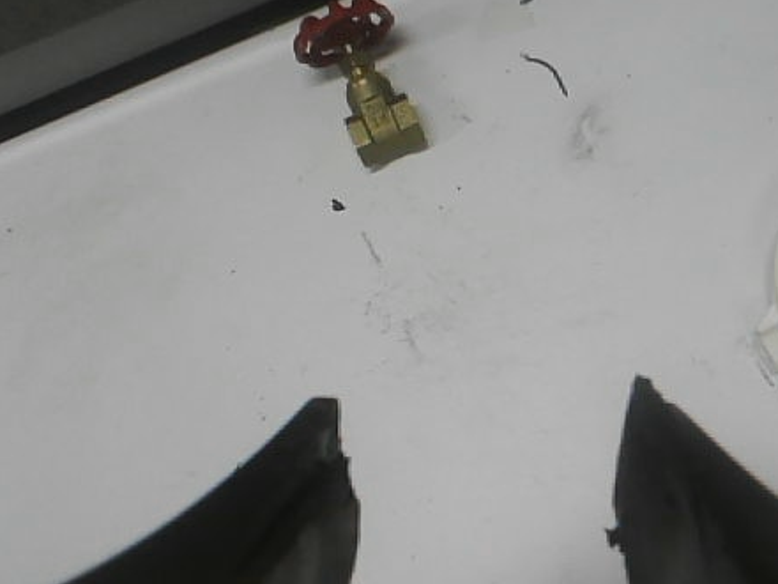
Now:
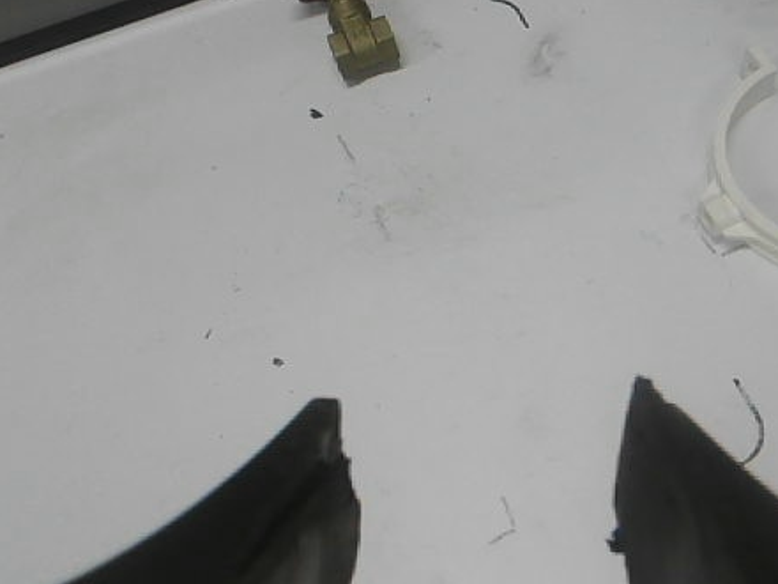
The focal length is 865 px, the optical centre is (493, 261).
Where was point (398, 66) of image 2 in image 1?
[425, 145]
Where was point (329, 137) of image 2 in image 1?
[353, 234]
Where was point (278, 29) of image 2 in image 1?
[292, 96]
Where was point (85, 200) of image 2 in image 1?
[102, 309]
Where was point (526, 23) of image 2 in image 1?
[564, 90]
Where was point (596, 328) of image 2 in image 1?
hidden
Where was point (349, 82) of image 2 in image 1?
[372, 166]
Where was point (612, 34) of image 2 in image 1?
[661, 105]
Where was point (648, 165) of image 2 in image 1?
[700, 275]
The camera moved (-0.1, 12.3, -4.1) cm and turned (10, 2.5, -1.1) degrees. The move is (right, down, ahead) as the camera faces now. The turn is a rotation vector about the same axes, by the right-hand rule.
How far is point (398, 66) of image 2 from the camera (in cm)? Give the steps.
In image 1: (425, 145)
Lens distortion: small
Without the rotation = (425, 145) rotated by (-10, -2.5, 1.1) degrees = (388, 295)
Parallax in y = 295 - 66 = 229 px
Pixels from centre = 295 - 261 = 34 px
Depth = (focal length * move down - pixels from centre * move ahead) / parallax = (865 * 12.3 - 34 * (-4.1)) / 229 = (10639.5 - (-139.4)) / 229 = 10778.9 / 229 = 47.1 cm
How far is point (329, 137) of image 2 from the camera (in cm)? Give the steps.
In image 1: (353, 234)
Lens distortion: small
Without the rotation = (353, 234) rotated by (-10, -2.5, 1.1) degrees = (311, 383)
Parallax in y = 383 - 137 = 246 px
Pixels from centre = 383 - 261 = 122 px
Depth = (focal length * move down - pixels from centre * move ahead) / parallax = (865 * 12.3 - 122 * (-4.1)) / 246 = (10639.5 - (-500.2)) / 246 = 11139.7 / 246 = 45.3 cm
